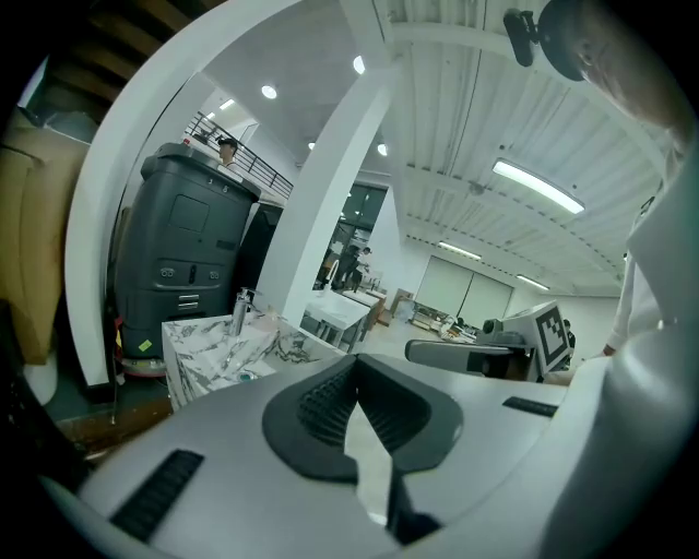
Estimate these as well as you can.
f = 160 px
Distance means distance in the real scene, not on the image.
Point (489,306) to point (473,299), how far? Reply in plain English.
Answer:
The distance from point (489,306) to point (473,299) is 61 centimeters.
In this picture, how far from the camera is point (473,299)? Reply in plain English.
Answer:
The range from the camera to point (473,299) is 445 centimeters.
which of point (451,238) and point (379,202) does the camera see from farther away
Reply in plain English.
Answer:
Of point (451,238) and point (379,202), the more distant from the viewpoint is point (379,202).
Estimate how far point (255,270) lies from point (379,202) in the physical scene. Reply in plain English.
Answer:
The vector from point (379,202) to point (255,270) has a length of 586 centimeters.
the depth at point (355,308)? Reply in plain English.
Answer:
The estimated depth of point (355,308) from the camera is 145 centimeters.
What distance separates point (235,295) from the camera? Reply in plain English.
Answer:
Point (235,295) sits 101 centimeters from the camera.
